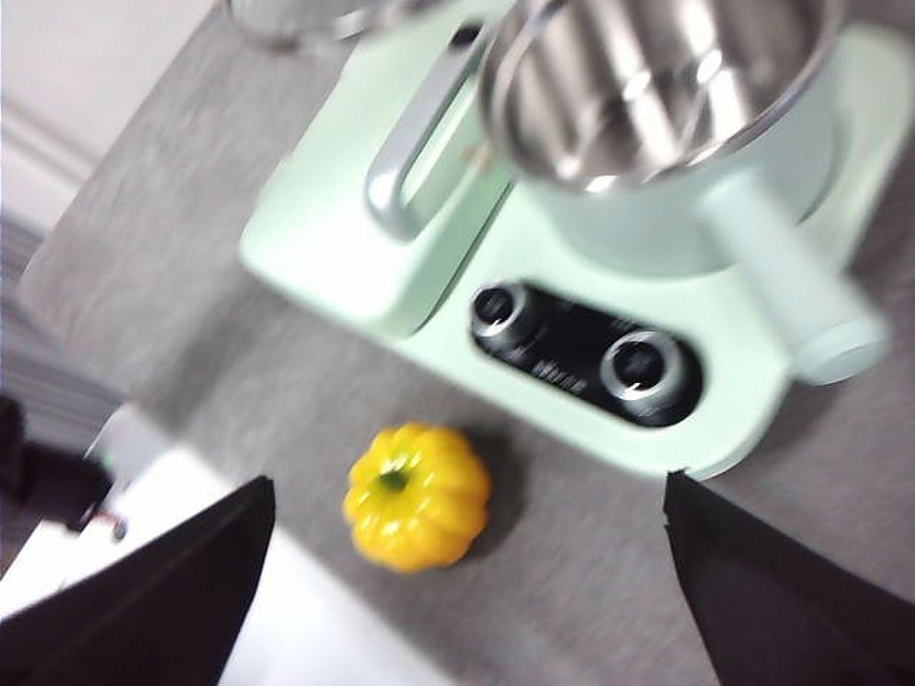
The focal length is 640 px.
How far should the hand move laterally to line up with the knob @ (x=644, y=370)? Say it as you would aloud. three inches right
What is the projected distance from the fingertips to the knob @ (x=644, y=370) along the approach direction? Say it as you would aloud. six inches
